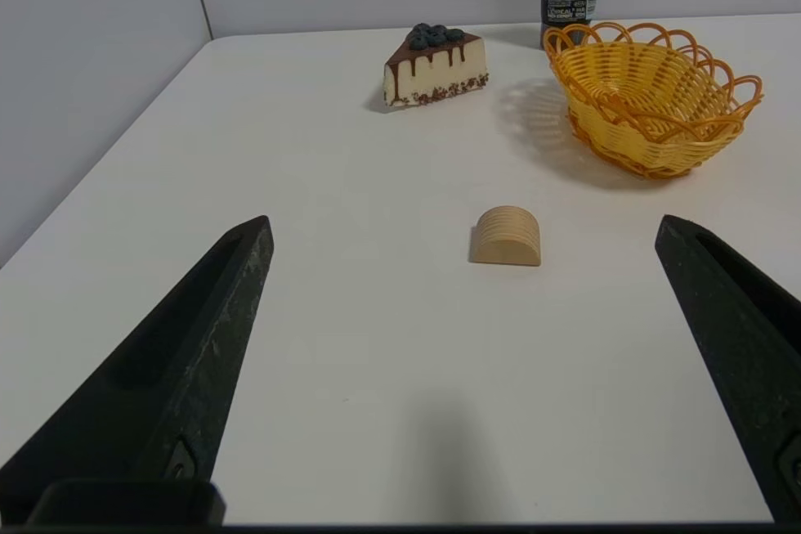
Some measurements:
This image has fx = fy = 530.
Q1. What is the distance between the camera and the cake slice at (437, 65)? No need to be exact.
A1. approx. 17 inches

